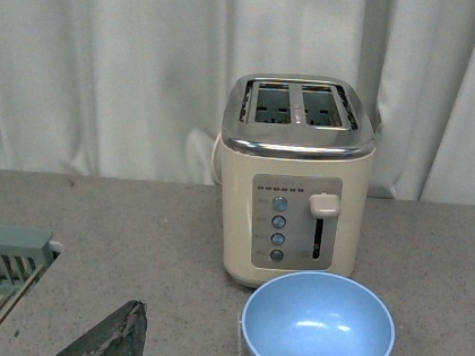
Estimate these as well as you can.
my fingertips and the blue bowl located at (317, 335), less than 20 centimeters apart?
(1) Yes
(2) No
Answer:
2
